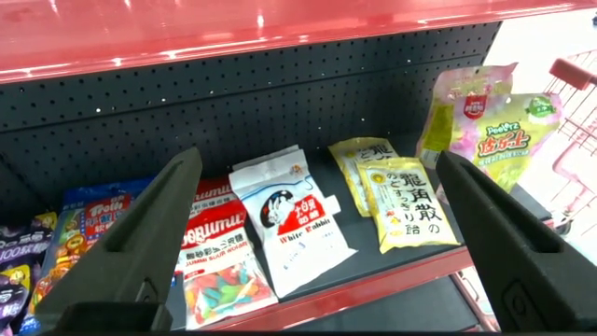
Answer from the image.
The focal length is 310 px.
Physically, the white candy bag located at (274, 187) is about 20.9cm in length.
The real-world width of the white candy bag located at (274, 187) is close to 12.3cm.
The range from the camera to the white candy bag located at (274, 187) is 52.3cm.
